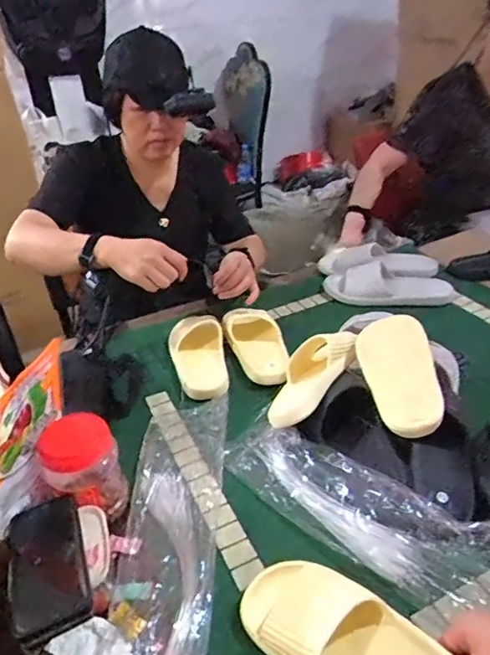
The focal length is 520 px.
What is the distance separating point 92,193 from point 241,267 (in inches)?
17.22

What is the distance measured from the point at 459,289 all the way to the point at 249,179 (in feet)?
5.84

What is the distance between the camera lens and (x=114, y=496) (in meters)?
0.71

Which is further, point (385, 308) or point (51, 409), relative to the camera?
point (385, 308)

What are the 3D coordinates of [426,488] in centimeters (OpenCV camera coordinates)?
(23.2, 20.6, 66.7)

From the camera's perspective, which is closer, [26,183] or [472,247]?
[472,247]

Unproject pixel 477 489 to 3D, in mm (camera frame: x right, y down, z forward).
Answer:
(287, 200, 645)

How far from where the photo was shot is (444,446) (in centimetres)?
69.6

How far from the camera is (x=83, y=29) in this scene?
239.2 cm

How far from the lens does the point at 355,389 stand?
74.3 centimetres

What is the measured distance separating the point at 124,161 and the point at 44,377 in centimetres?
69.8

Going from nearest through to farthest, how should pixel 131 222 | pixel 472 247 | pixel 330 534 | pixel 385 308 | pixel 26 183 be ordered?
pixel 330 534
pixel 385 308
pixel 131 222
pixel 472 247
pixel 26 183

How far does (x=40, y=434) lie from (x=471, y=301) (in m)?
0.86

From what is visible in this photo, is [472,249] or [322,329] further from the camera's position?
[472,249]

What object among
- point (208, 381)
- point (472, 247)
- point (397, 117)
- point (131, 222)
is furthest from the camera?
point (397, 117)

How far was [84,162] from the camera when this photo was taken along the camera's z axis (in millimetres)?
1180

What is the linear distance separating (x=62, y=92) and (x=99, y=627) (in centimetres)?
251.4

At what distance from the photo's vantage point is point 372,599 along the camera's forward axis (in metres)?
0.53

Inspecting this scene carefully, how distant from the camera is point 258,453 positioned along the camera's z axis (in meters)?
0.75

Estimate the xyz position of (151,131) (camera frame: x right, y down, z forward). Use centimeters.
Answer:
(-19.8, -41.7, 110.8)

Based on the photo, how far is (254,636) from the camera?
549mm

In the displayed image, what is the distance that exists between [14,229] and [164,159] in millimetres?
362

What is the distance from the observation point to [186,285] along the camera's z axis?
117.1 centimetres
